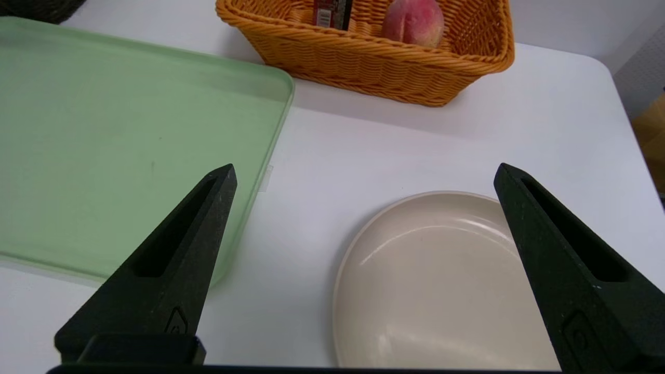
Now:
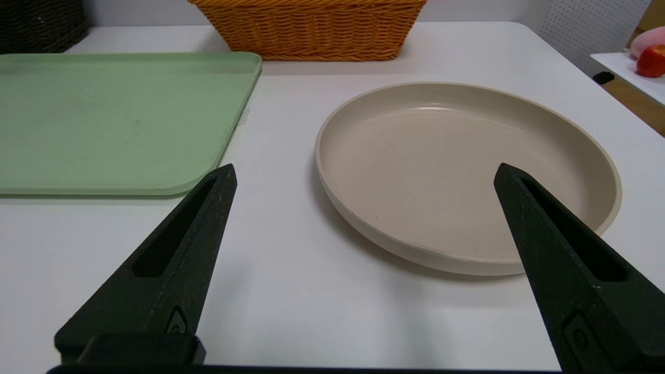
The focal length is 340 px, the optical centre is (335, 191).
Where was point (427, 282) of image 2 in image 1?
out of view
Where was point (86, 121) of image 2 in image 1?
[97, 154]
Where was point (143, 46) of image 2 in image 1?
[162, 24]
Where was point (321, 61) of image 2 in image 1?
[362, 93]
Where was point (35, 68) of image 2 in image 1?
[40, 44]
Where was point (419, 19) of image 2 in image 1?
hidden
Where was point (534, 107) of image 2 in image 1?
hidden
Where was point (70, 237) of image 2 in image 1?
hidden
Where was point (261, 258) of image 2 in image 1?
out of view
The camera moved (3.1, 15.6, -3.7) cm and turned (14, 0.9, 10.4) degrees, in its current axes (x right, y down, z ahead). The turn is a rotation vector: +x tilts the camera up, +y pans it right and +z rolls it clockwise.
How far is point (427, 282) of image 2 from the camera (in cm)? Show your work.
Match in image 1: out of view, so can't triangulate
Depth by eye ≈ 20.0 cm
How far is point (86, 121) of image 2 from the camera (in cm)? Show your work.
Match in image 1: (97, 154)
Lens distortion: small
Without the rotation = (97, 154) rotated by (-14, -0.9, -10.4) degrees = (89, 283)
Parallax in y = 283 - 121 = 162 px
Pixels from centre = 283 - 191 = 92 px
Depth = (focal length × move down - pixels from centre × move ahead) / parallax = (340 × 15.6 - 92 × (-3.7)) / 162 = (5304 - (-340.4)) / 162 = 5644.4 / 162 = 34.8 cm
